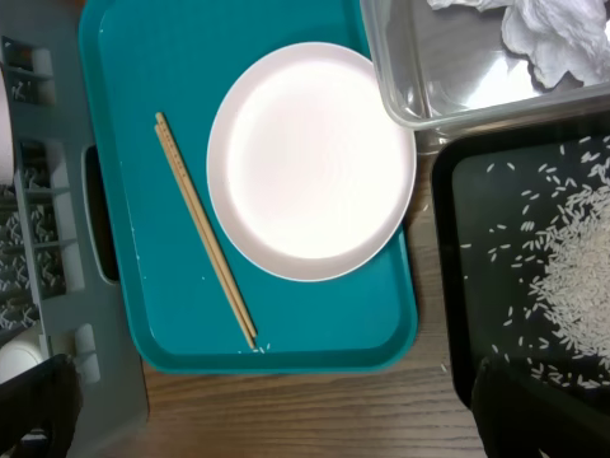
<question>Give the 3D distance separating the surface at (437, 272) and the surface at (520, 417). Measure in millimetres.</question>
<answer>244 mm</answer>
<question>Give the 3D distance separating the surface at (113, 401) and the surface at (219, 134). Measure in millimetres.</question>
<answer>297 mm</answer>
<question>Give the 3D distance separating the surface at (33, 241) and the surface at (454, 148). Measure in millimetres.</question>
<answer>371 mm</answer>
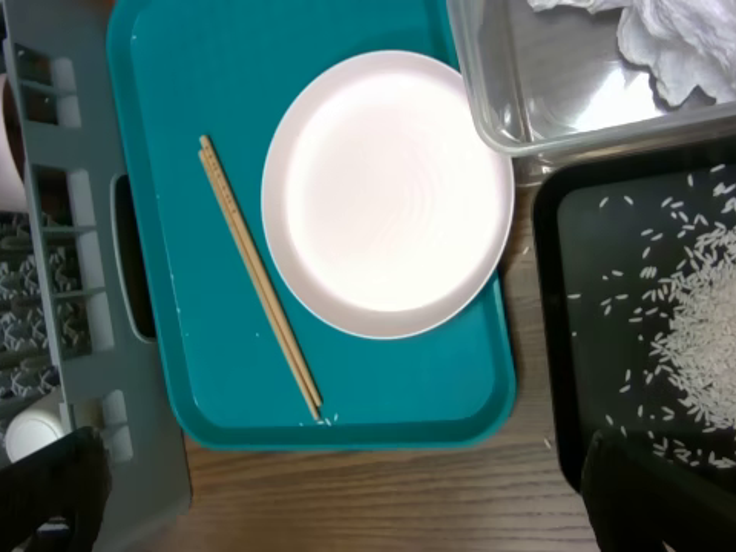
<question>Give the 3D distance separating the surface at (721, 391) and the surface at (598, 316). Measure in millimetres.</question>
<answer>71 mm</answer>
<question>Give the 3D distance separating the surface at (330, 469) and the surface at (135, 365). Measure in millimetres.</question>
<answer>191 mm</answer>
<question>Give the 3D distance separating the surface at (532, 51) and the surface at (301, 333). Measure in millimetres.</question>
<answer>251 mm</answer>
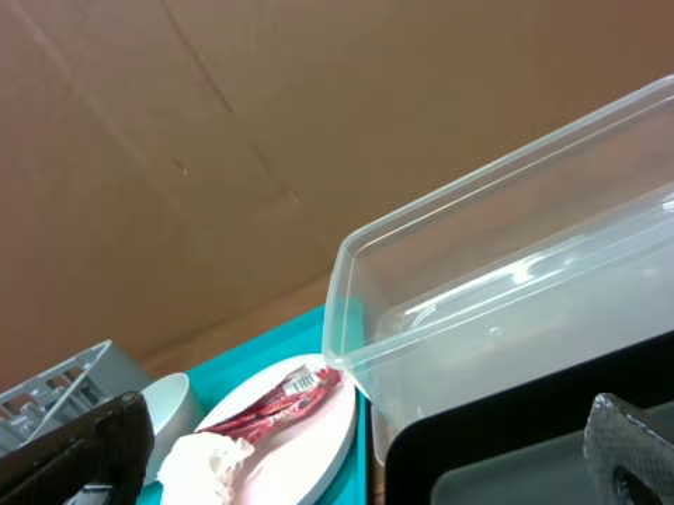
<question>Give the 3D distance separating the surface at (47, 292) and the surface at (106, 474). Measure in millimetres.</question>
<answer>757 mm</answer>
<question>Give the 3D distance separating the surface at (296, 157) and the surface at (10, 282). Measure in millimetres.</question>
<answer>492 mm</answer>
<question>Give the 3D distance separating the surface at (54, 314) and the surface at (558, 292). Measure in millimetres.</question>
<answer>763 mm</answer>
